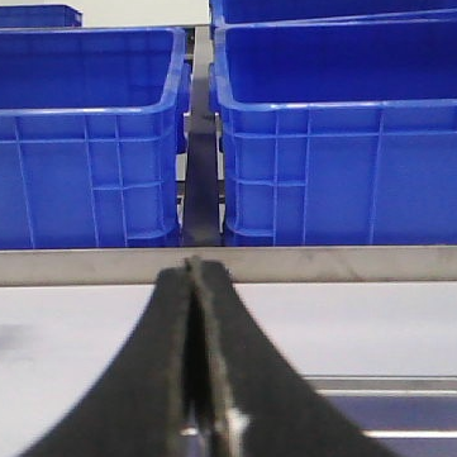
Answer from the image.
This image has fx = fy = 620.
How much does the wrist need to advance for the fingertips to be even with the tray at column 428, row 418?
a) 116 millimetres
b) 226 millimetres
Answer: b
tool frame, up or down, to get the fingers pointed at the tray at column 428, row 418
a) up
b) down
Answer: b
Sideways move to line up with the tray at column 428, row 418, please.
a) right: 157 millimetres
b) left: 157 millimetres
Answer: a
